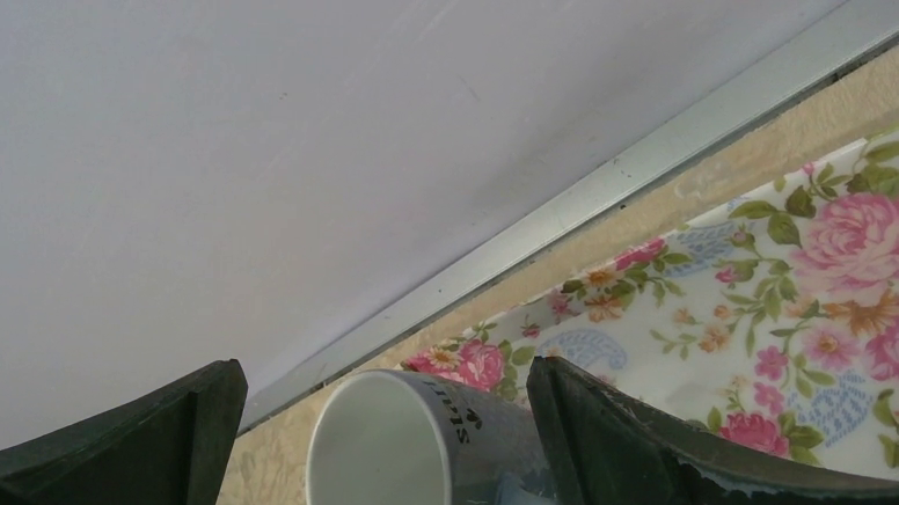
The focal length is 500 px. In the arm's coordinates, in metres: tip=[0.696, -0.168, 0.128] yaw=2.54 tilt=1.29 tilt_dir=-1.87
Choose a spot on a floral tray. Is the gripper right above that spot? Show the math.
Floral tray: pixel (733, 321)
Going straight down, the gripper lands at: (402, 369)
Error right in the image ≈ 0.071 m
Error up in the image ≈ 0.018 m
Image right, in the arm's axes = (cos(yaw), sin(yaw)) = (cos(2.54), sin(2.54)) = (-0.824, 0.566)
Image up, in the arm's axes = (-sin(yaw), cos(yaw)) = (-0.566, -0.824)
Move = error right * image right + error up * image up = 0.071 * (-0.824, 0.566) + 0.018 * (-0.566, -0.824) = (-0.069, 0.025) m
Goal = tip + move = (0.696, -0.168) + (-0.069, 0.025) = (0.627, -0.143) m
Distance to move = sqrt((-0.069)^2 + 0.025^2) = 0.073 m
Lined up (within 0.02 m)? 0.073 >= 0.02, so no
